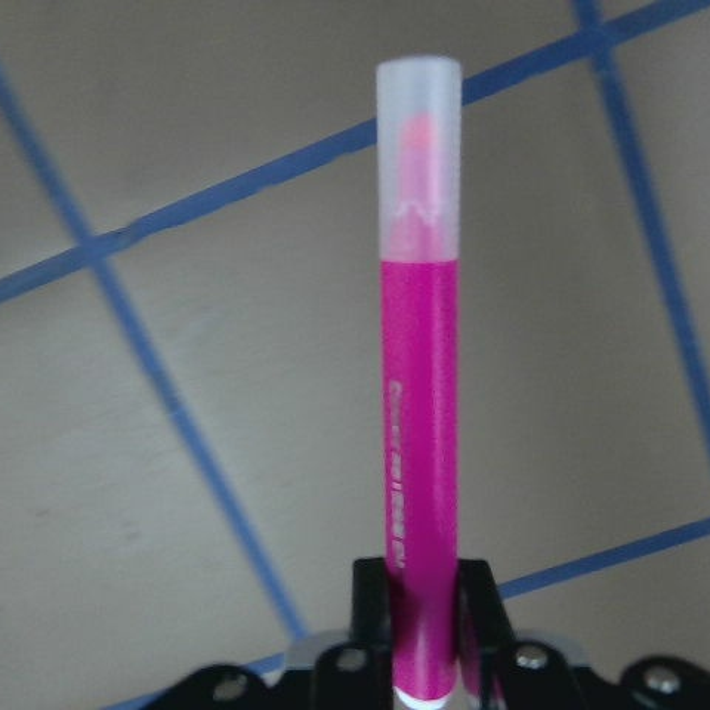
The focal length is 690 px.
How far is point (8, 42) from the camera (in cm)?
28.4
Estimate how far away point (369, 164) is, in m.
0.298
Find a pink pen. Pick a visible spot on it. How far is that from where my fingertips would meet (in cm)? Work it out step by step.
Where the fingertips would meet: pixel (420, 604), depth ≈ 16.0 cm
Pink pen: pixel (417, 88), depth ≈ 12.3 cm
Ahead = object depth − fingertip depth = 12.3 − 16.0 = -3.7 cm
Right of the fingertips ≈ -0.3 cm
Down from the fingertips ≈ -10.6 cm
Distance = √(ahead² + right² + down²) = √((-3.7)² + (-0.3)² + (-10.6)²) = 11.2 cm
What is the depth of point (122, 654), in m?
0.388
